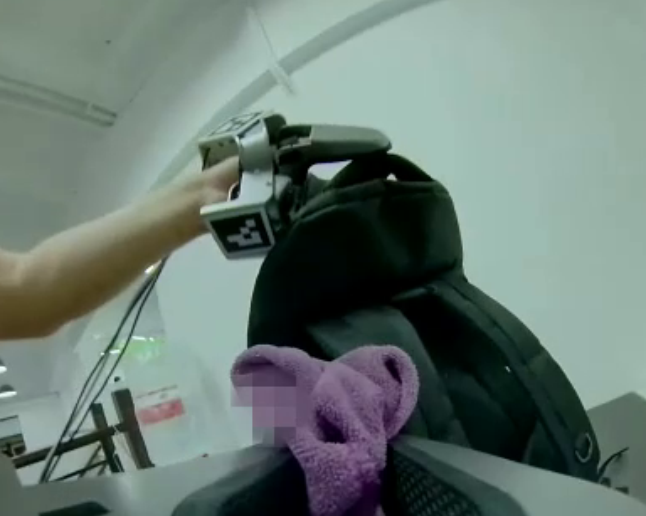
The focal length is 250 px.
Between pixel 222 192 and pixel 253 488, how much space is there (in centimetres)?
23.3

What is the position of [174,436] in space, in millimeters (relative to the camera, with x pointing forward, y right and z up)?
(645, -507, -549)

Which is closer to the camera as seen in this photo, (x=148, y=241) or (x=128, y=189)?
(x=148, y=241)

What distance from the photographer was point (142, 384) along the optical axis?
68.4cm

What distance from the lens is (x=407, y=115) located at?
68.3cm

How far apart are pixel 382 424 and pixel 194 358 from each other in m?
1.008

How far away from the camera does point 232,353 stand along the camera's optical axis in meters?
0.869

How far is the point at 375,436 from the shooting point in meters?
0.074

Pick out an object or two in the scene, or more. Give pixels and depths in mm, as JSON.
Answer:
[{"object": "cloth", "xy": [335, 407], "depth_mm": 79}]

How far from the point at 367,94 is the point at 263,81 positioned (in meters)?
0.452

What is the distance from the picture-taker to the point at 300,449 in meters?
0.072

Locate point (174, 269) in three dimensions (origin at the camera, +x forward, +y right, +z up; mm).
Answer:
(1110, -686, -33)

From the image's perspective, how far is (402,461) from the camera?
0.224 feet

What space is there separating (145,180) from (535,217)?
1.708 m

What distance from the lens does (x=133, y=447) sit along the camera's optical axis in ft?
4.704

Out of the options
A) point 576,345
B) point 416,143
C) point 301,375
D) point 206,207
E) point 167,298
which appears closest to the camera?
point 301,375

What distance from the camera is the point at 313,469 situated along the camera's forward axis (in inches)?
2.66

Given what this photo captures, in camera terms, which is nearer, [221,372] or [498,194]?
[498,194]
